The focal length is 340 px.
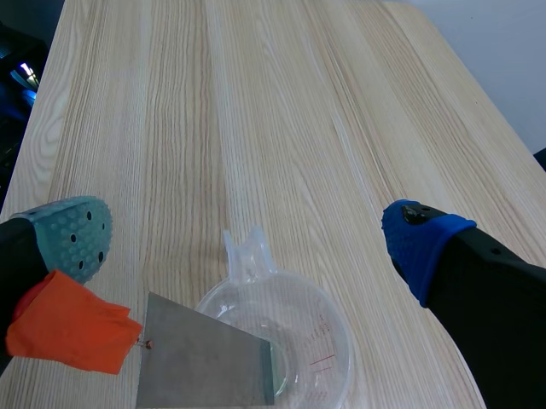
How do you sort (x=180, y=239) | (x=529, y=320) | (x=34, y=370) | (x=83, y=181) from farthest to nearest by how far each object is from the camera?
(x=83, y=181) > (x=180, y=239) > (x=34, y=370) > (x=529, y=320)

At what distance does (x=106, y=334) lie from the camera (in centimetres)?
7.1

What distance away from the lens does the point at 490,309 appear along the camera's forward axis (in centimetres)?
7.0

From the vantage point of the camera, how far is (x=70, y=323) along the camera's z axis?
0.068m

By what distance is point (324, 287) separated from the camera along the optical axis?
293 mm

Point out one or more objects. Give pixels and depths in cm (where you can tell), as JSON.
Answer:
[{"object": "clear beaker", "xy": [290, 341]}, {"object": "orange tag", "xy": [68, 332], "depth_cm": 6.7}, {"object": "grey metal strip", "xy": [205, 366]}]

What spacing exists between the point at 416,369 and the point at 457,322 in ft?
0.726

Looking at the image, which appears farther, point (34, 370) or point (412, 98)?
point (412, 98)

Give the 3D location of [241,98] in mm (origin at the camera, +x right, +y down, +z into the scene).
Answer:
(-45, -129, 412)

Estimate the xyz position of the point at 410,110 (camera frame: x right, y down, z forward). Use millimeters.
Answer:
(176, -123, 440)

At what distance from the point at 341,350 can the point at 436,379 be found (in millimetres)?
124

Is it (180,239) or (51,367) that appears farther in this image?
(180,239)

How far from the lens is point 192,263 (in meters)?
0.290

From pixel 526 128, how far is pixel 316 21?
0.482 m

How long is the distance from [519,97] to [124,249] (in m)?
0.731

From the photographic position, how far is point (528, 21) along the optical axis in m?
0.547

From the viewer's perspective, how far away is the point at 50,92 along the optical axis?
37.9 cm

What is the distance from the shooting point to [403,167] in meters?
0.383
